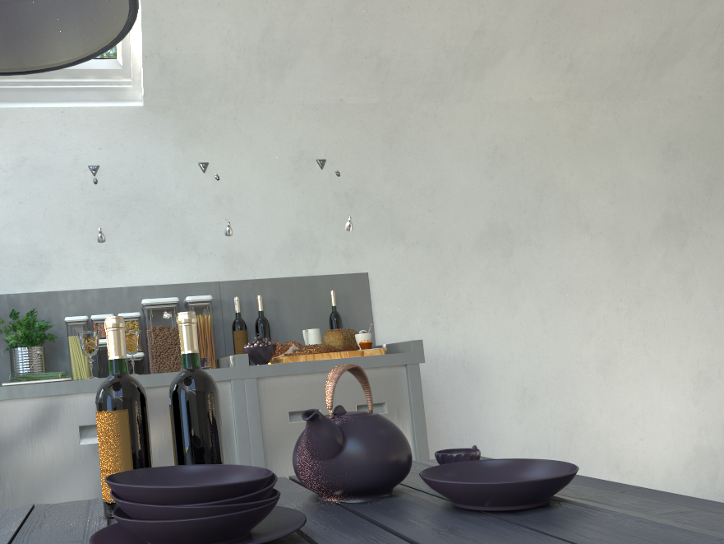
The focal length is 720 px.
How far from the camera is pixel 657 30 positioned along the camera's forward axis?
417 cm

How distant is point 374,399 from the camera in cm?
306

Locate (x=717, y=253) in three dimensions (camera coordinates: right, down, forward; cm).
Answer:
(199, -9, 445)

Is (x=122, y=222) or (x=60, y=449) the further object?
(x=122, y=222)

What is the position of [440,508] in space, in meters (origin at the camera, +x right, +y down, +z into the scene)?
(0.12, 0.36, 1.10)

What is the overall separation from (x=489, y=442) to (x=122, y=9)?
10.6 ft

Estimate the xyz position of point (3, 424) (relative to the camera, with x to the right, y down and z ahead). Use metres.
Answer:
(-1.36, 0.57, 2.54)

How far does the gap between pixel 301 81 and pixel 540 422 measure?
7.02ft

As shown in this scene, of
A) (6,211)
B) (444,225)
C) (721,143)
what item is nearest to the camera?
(6,211)

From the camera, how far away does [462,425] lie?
3766mm

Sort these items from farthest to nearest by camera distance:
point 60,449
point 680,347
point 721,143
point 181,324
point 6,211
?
point 721,143
point 680,347
point 6,211
point 60,449
point 181,324

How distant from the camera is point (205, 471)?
105 cm

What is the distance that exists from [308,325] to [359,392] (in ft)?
2.07

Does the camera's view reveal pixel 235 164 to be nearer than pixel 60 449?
No

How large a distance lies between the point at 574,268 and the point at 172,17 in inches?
96.0

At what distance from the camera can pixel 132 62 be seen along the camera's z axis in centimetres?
341

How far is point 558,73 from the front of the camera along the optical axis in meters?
4.14

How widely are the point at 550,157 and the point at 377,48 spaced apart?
45.6 inches

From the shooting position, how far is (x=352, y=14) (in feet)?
11.6

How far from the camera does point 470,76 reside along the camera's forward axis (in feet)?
13.0

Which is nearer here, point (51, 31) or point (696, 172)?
point (51, 31)

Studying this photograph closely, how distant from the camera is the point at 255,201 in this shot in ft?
11.8

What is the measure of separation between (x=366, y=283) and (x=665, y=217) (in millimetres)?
1829
